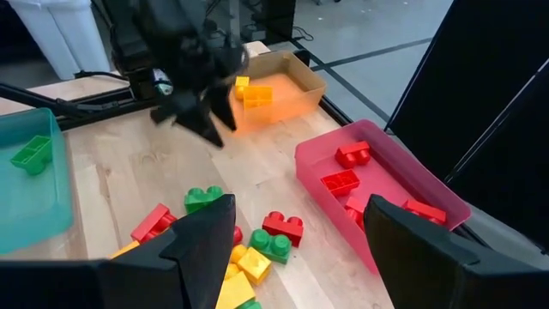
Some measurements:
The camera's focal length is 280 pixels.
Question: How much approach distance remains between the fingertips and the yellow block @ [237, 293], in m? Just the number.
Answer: 0.181

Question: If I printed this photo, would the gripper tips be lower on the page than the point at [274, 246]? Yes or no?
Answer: No.

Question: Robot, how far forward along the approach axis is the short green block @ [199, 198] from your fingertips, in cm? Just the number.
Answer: 30.4

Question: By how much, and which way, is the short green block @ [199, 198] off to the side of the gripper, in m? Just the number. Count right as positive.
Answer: -0.136

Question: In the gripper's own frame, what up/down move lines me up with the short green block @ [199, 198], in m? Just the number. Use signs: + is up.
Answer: -0.168

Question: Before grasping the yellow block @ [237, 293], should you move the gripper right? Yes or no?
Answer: No.

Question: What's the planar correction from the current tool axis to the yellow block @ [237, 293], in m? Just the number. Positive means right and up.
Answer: -0.062, -0.240

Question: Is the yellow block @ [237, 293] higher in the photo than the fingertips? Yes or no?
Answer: No.

